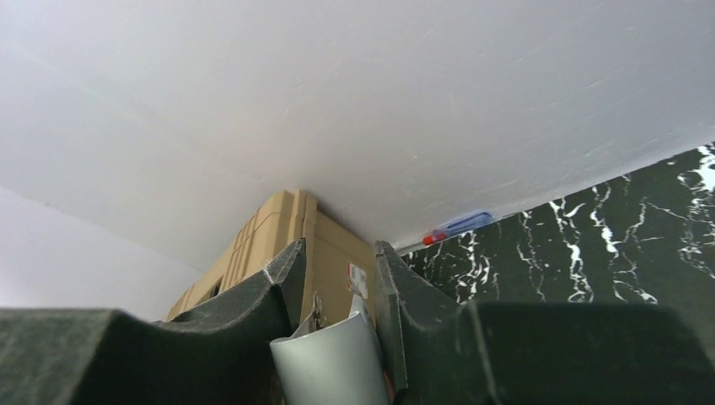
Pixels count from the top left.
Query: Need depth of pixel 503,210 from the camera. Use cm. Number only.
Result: 47.6
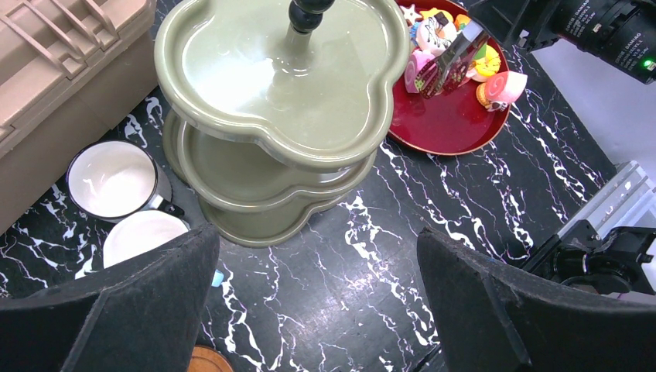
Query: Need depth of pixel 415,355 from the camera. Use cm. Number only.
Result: 48.4
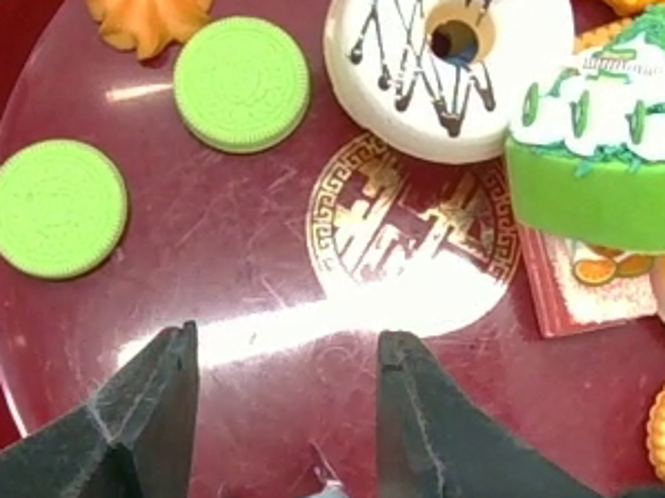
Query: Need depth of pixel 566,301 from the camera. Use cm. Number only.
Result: 27.7
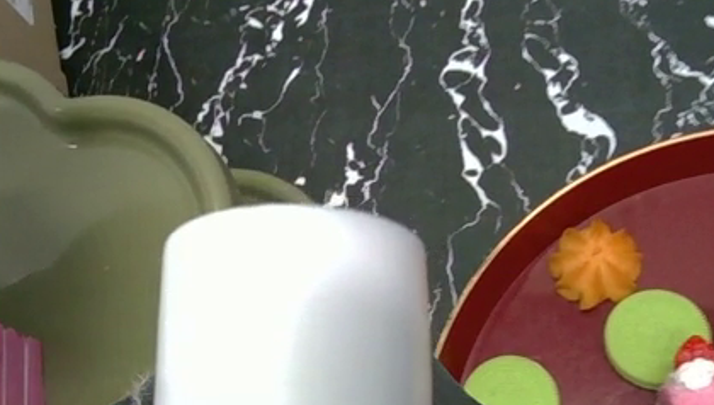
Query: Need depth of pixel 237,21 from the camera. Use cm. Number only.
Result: 49.4
